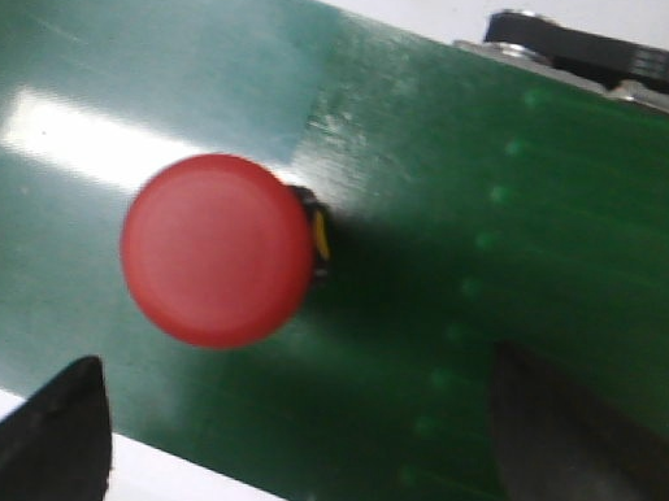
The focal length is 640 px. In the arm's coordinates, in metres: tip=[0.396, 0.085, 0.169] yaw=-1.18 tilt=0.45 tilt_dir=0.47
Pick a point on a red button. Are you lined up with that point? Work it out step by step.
Red button: pixel (216, 243)
Where the gripper would land: (317, 353)
Gap right in the image ≈ -0.015 m
Gap up in the image ≈ 0.028 m
Image right, in the arm's axes = (cos(yaw), sin(yaw)) = (cos(-1.18), sin(-1.18)) = (0.381, -0.925)
Image up, in the arm's axes = (-sin(yaw), cos(yaw)) = (0.925, 0.381)
Move = gap right · image right + gap up · image up = -0.015 · (0.381, -0.925) + 0.028 · (0.925, 0.381) = (0.020, 0.025) m
Goal = tip + move = (0.396, 0.085) + (0.020, 0.025) = (0.416, 0.110) m
Length of the move = √(0.020² + 0.025²) = 0.032 m
Lined up (within 0.02 m)? 0.032 ≥ 0.02, so no
